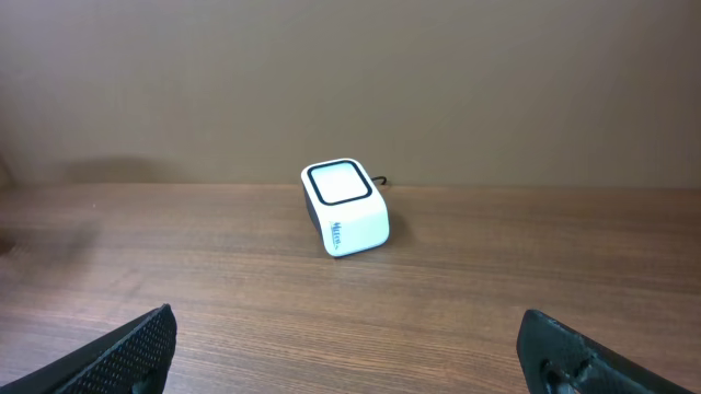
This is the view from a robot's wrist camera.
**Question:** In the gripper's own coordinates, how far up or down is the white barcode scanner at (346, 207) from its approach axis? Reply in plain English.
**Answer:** The gripper's vertical error to the white barcode scanner at (346, 207), expressed in its own frame, is 13 centimeters down.

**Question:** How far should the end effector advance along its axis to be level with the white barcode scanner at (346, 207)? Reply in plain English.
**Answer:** Along the gripper's pointing direction, the white barcode scanner at (346, 207) lies ahead of the fingertips by 33 centimeters.

